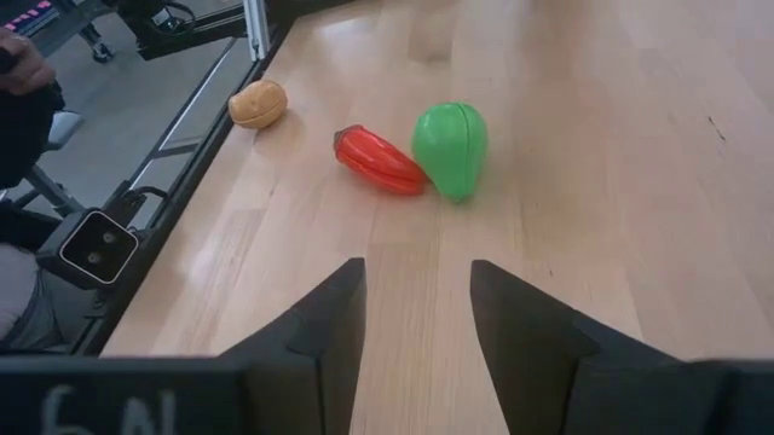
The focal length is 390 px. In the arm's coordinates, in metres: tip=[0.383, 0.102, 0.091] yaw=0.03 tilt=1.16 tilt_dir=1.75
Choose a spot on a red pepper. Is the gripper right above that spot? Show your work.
Red pepper: at (367, 152)
Going straight down, the gripper lands at: (478, 400)
Gap right in the picture ~ -0.048 m
Gap up in the picture ~ 0.166 m
Picture right, in the arm's axes = (cos(yaw), sin(yaw)) = (cos(0.03), sin(0.03)) = (1.000, 0.030)
Picture up, in the arm's axes = (-sin(yaw), cos(yaw)) = (-0.030, 1.000)
Move = gap right * picture right + gap up * picture up = -0.048 * (1.000, 0.030) + 0.166 * (-0.030, 1.000) = (-0.053, 0.165) m
New position = tip + move = (0.383, 0.102) + (-0.053, 0.165) = (0.330, 0.267) m
Length of the move = sqrt((-0.053)**2 + 0.165**2) = 0.173 m
Lined up (within 0.02 m)? 0.173 >= 0.02, so no
